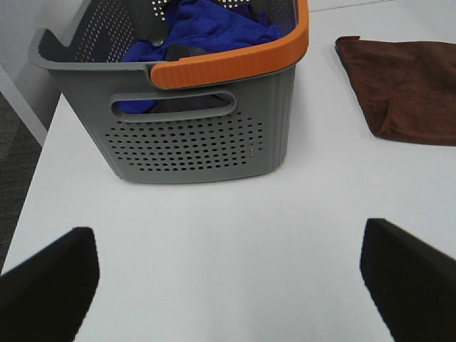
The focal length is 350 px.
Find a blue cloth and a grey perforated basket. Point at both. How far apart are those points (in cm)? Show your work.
Blue cloth: at (201, 24), depth ~ 58.9 cm
Grey perforated basket: at (236, 140), depth ~ 38.1 cm
Gap across the image ~ 20.9 cm
Depth gap = 58.9 - 38.1 = 20.8 cm
Total distance = sqrt(gap across the image**2 + depth gap**2) = sqrt(20.9**2 + 20.8**2) = 29.5 cm
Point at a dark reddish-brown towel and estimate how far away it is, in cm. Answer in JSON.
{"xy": [402, 81], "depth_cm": 53.5}
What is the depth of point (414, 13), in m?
0.66
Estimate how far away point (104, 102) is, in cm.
33.7
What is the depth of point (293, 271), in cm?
36.2
